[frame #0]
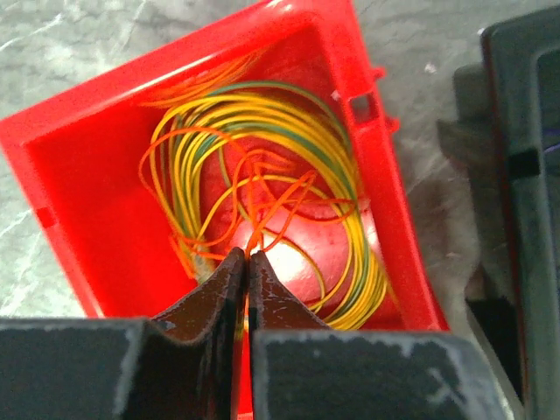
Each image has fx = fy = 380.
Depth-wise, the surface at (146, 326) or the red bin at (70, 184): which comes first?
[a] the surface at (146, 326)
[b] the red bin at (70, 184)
a
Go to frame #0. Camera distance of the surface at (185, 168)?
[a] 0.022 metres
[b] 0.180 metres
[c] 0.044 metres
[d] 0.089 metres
b
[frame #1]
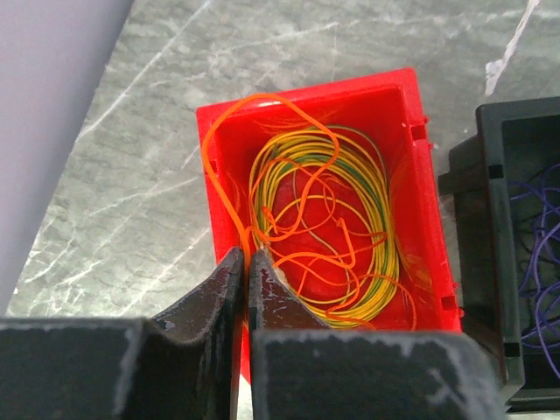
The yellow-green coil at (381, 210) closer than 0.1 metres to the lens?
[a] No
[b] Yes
a
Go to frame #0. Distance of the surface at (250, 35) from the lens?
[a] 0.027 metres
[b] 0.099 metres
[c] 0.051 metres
b
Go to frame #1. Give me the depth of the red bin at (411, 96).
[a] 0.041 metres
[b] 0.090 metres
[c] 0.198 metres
c
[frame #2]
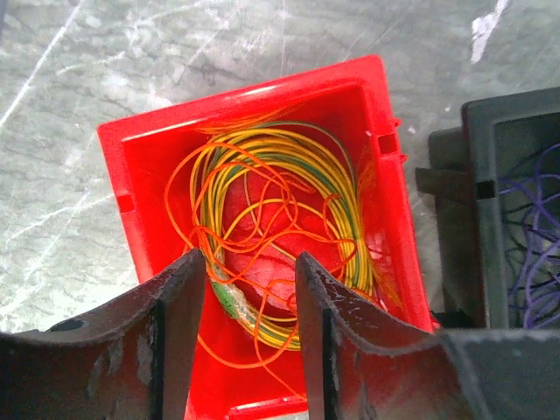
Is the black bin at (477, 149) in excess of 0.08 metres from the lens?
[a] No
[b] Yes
b
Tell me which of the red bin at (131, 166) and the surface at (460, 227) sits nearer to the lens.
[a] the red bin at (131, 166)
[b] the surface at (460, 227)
a
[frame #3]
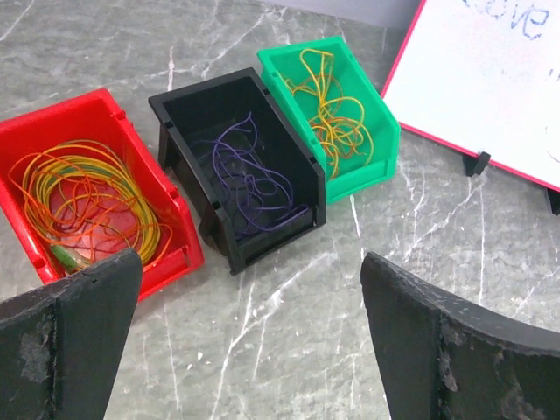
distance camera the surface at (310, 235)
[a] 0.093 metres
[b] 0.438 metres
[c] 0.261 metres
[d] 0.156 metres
b
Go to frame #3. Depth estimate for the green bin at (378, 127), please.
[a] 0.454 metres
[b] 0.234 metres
a
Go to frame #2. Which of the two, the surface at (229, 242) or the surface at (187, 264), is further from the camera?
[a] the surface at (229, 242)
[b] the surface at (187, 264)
a
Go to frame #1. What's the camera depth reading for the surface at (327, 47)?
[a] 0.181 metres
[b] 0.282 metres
b
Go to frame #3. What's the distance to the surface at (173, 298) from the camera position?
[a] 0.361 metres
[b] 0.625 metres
a
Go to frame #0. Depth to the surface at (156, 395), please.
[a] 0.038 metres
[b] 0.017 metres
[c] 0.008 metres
a
